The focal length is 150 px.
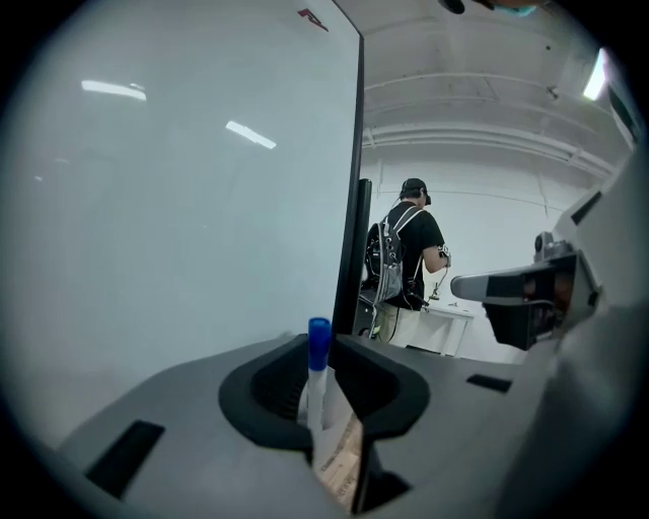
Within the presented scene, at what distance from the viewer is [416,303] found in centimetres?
82.9

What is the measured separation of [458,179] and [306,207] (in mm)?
2732

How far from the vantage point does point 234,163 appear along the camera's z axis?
79mm

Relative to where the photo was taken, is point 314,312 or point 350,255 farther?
point 350,255

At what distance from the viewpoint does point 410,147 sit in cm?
200.7

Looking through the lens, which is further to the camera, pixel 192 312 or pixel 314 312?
pixel 314 312

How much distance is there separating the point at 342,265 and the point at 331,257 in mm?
25

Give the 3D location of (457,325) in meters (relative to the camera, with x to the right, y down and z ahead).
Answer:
(1.530, 0.763, 1.340)

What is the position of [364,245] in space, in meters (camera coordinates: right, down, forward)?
(0.055, -0.018, 0.202)

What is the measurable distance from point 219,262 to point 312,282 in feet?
0.292

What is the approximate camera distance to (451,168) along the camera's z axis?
1696mm

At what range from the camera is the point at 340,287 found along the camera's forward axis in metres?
0.191

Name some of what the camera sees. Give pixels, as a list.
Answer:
- marker [316, 373]

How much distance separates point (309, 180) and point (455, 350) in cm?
224.7

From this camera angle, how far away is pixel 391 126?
1588 mm

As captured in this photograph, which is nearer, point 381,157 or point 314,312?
point 314,312

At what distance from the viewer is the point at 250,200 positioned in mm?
92

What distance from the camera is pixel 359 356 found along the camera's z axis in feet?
0.251
